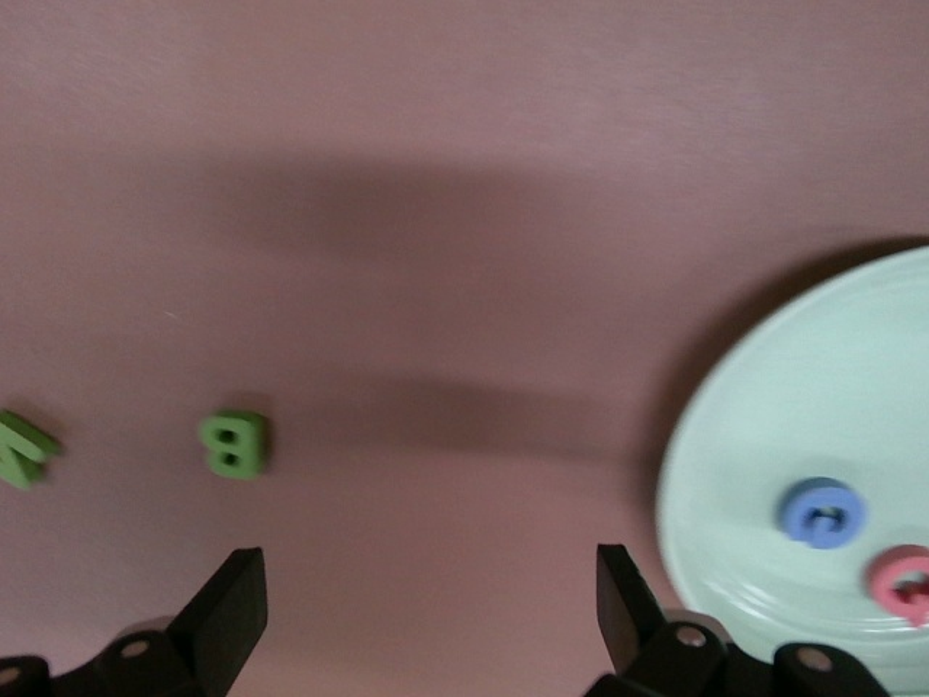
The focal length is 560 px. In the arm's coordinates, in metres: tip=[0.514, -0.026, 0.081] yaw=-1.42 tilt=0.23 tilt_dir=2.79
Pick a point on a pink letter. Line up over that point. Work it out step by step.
Pink letter: pixel (903, 580)
Where the gripper would land: (462, 426)
Gap right in the picture ≈ 0.195 m
Gap up in the picture ≈ -0.068 m
Picture right, in the arm's axes = (cos(yaw), sin(yaw)) = (cos(-1.42), sin(-1.42)) = (0.150, -0.989)
Picture up, in the arm's axes = (-sin(yaw), cos(yaw)) = (0.989, 0.150)
Move = gap right × picture right + gap up × picture up = 0.195 × (0.150, -0.989) + (-0.068) × (0.989, 0.150) = (-0.038, -0.203) m
Goal = tip + move = (0.514, -0.026) + (-0.038, -0.203) = (0.476, -0.229) m
Distance to move = √((-0.038)² + (-0.203)²) = 0.207 m
Lined up to begin with (within 0.02 m)? 0.207 ≥ 0.02, so no
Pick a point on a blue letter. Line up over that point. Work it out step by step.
Blue letter: pixel (820, 514)
Where the gripper would land: (462, 426)
Gap right in the picture ≈ 0.152 m
Gap up in the picture ≈ -0.033 m
Picture right, in the arm's axes = (cos(yaw), sin(yaw)) = (cos(-1.42), sin(-1.42)) = (0.150, -0.989)
Picture up, in the arm's axes = (-sin(yaw), cos(yaw)) = (0.989, 0.150)
Move = gap right × picture right + gap up × picture up = 0.152 × (0.150, -0.989) + (-0.033) × (0.989, 0.150) = (-0.010, -0.155) m
Goal = tip + move = (0.514, -0.026) + (-0.010, -0.155) = (0.504, -0.181) m
Distance to move = √((-0.010)² + (-0.155)²) = 0.155 m
Lined up to begin with (within 0.02 m)? 0.155 ≥ 0.02, so no
